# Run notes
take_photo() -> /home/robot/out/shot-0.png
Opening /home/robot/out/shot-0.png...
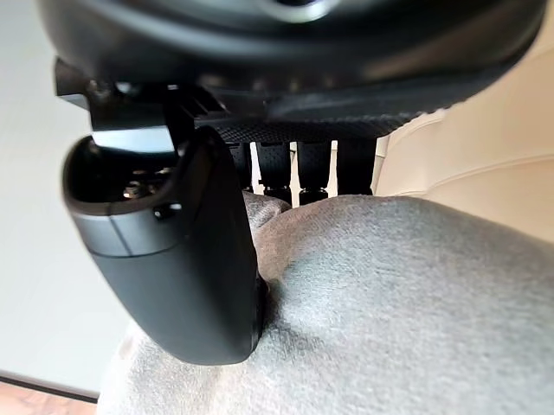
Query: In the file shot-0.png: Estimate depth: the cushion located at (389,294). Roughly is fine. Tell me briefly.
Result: About 77 mm.
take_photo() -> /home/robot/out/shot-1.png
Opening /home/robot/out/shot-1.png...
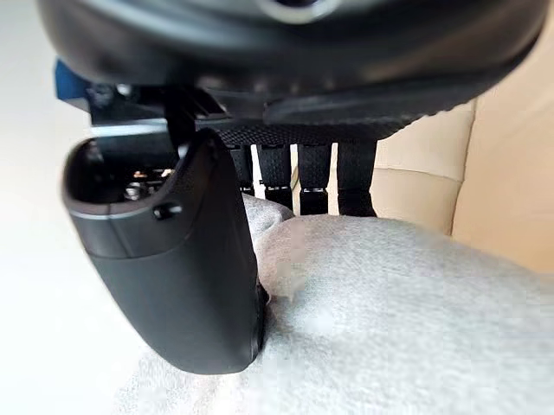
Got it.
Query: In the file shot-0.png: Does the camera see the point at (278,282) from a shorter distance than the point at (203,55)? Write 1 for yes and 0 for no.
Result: 0
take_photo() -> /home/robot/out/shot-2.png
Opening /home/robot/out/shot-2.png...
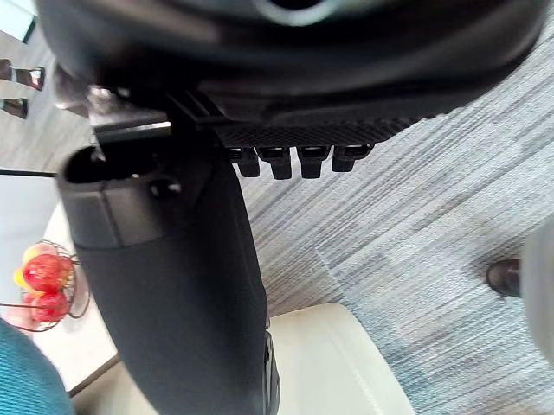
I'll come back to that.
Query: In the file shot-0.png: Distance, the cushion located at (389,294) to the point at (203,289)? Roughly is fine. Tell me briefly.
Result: That's roughly 53 mm.
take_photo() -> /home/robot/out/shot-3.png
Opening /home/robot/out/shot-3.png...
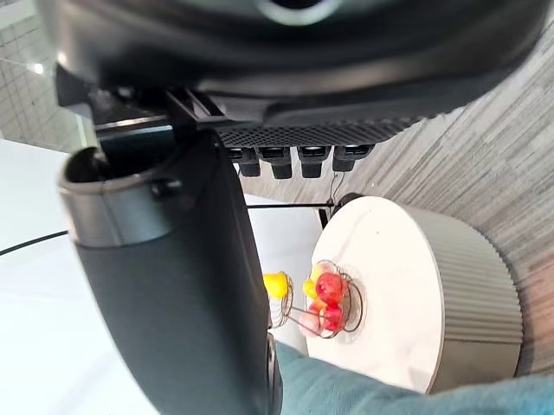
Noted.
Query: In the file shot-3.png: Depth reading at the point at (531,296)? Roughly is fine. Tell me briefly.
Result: The depth is 559 mm.
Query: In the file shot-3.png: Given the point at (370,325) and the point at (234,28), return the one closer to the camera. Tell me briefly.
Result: Looks like the point at (234,28).
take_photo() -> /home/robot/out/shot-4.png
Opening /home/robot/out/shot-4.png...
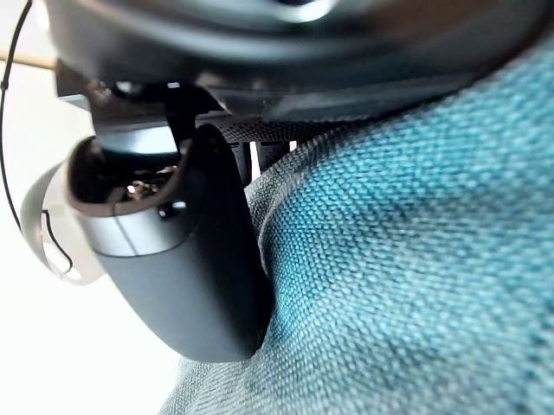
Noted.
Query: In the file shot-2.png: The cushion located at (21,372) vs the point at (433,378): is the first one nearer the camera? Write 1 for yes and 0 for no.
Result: 1
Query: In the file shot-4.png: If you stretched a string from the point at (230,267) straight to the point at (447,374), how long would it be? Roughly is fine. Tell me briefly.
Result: 47 mm or so.
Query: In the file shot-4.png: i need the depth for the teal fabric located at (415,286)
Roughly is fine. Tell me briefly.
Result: I'd estimate 50 mm.
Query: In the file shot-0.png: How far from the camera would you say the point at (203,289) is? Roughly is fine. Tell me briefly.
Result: Maybe 59 mm.
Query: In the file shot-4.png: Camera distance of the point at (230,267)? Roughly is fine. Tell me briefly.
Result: Depth: 64 mm.
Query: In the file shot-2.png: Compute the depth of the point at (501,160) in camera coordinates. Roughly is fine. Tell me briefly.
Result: It's about 488 mm away.
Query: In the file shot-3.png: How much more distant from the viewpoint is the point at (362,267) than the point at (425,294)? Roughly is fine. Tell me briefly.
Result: 190 mm farther.
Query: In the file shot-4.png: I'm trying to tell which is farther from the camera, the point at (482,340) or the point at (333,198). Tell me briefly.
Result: That's the point at (333,198).
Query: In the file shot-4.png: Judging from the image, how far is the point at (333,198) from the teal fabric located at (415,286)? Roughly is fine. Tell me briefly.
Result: It's about 26 mm.
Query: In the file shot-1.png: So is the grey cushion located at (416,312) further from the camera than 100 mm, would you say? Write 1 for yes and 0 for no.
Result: 0
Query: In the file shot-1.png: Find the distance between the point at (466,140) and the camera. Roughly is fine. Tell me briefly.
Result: Looks like 587 mm.
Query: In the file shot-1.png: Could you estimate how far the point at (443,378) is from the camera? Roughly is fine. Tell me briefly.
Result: 68 mm, roughly.
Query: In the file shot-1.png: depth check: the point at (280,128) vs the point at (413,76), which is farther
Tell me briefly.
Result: I'd go with the point at (280,128).
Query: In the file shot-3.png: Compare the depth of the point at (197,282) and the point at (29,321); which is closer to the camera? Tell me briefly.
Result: The point at (197,282) sits closer.
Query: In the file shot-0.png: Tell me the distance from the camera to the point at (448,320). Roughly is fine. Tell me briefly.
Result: It's 68 mm away.
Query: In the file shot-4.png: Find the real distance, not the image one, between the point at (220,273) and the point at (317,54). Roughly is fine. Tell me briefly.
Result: Straight line: 51 mm.
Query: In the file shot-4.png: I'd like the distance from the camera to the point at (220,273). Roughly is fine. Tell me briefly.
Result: Depth: 63 mm.
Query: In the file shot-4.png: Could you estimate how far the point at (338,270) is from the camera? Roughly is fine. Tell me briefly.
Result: About 60 mm.
